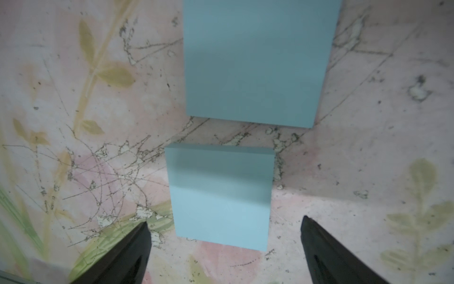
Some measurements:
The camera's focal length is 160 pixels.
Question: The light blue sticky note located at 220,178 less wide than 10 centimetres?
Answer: yes

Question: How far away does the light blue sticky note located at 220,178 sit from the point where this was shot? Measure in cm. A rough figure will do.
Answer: approximately 11 centimetres

